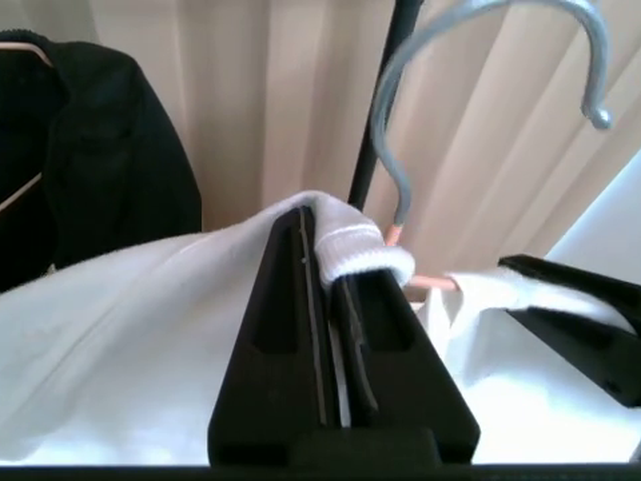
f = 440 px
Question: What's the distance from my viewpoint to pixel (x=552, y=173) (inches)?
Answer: 38.0 inches

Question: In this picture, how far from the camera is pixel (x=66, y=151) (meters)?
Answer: 0.373 meters

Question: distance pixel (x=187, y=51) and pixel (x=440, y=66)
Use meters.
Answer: 0.382 meters

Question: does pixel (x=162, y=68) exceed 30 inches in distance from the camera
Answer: Nope

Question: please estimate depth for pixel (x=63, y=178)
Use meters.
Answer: 0.376 meters

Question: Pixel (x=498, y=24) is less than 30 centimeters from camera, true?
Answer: Nope

